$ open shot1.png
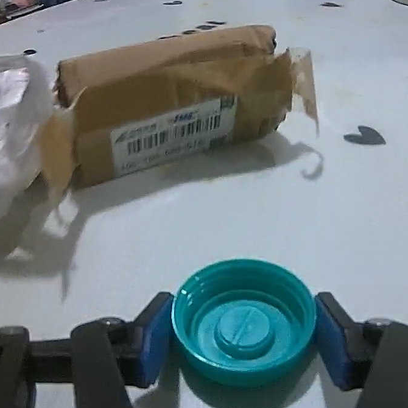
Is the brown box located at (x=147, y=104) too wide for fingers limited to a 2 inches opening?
yep
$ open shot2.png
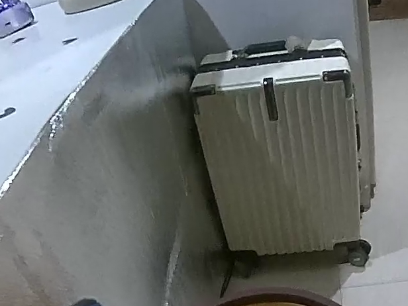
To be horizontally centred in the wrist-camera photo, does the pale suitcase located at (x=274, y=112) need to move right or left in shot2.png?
left
